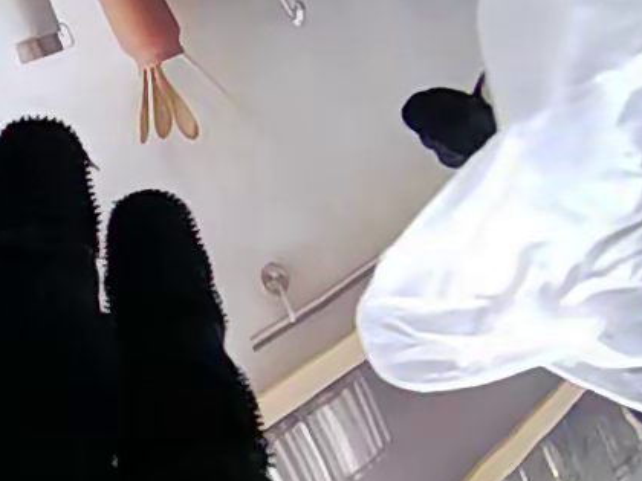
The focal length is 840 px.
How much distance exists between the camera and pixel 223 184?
0.801m

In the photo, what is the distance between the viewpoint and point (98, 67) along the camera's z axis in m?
0.728

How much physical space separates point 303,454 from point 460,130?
1.921 feet

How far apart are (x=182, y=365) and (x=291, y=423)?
716mm

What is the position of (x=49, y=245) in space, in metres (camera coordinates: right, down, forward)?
(-0.033, 0.001, 0.099)

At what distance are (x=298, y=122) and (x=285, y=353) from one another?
0.761 ft

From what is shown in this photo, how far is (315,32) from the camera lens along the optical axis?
90.7 cm

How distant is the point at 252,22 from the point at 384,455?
443 millimetres

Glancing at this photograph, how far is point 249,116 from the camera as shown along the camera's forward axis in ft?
2.733

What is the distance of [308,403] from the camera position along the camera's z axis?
0.821m

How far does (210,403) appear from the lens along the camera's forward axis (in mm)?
101

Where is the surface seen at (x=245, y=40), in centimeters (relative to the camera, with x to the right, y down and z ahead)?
(-7.4, -19.9, 84.2)

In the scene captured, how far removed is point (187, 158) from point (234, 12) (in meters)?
0.165

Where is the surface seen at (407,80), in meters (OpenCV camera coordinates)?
(0.087, -0.178, 0.990)

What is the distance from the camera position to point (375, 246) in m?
0.920

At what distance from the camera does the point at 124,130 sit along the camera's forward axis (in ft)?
2.418

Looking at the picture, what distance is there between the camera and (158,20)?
77.6cm
